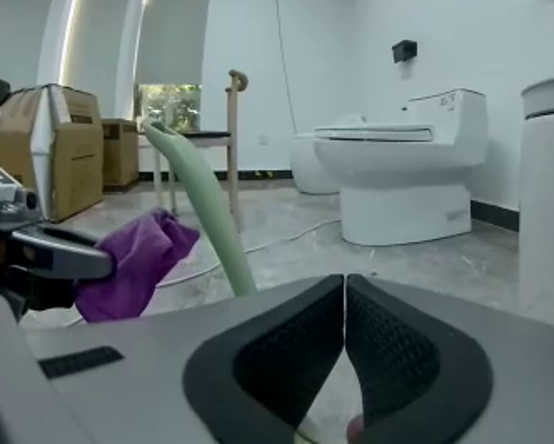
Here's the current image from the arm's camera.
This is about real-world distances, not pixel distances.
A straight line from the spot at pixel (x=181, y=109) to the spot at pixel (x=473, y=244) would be 262.4cm long.
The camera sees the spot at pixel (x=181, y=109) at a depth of 237.0cm.
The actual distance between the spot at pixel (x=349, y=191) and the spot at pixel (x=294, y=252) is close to 29.9cm.
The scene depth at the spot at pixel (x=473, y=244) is 78.2cm.
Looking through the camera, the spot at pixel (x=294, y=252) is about 91.5cm away.
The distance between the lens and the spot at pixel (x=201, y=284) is 74.4cm.
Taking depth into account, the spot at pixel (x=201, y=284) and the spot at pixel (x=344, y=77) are 235.8cm apart.
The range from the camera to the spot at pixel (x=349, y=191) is 89.5cm.
